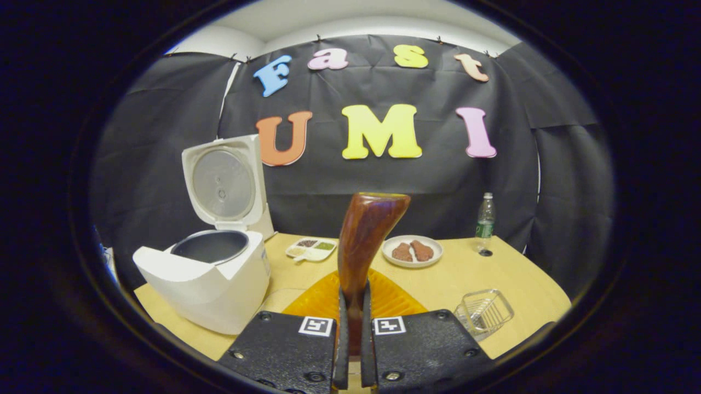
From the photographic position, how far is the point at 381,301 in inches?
3.43

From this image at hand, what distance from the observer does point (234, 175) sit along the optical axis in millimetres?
325

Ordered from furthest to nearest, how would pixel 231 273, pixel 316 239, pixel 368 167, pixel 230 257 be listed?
pixel 368 167, pixel 316 239, pixel 230 257, pixel 231 273

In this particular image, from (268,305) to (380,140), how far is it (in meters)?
0.765

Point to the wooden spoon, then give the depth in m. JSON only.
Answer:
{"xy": [364, 241], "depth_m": 0.082}

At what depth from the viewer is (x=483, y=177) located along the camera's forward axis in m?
0.635

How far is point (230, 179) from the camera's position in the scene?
326 mm

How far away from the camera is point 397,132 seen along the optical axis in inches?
27.42

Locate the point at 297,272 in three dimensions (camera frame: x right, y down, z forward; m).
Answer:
(-0.150, 0.227, 0.439)

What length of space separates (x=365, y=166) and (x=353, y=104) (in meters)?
0.347

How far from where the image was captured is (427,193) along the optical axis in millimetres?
699

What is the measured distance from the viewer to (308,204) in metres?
0.776

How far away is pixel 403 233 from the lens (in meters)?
0.740

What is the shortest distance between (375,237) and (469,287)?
0.408 metres

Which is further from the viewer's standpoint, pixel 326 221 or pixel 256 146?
pixel 326 221

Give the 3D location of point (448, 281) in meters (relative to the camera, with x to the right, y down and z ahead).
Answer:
(0.245, 0.229, 0.345)

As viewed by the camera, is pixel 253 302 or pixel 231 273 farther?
pixel 253 302

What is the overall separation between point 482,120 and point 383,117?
0.505 metres
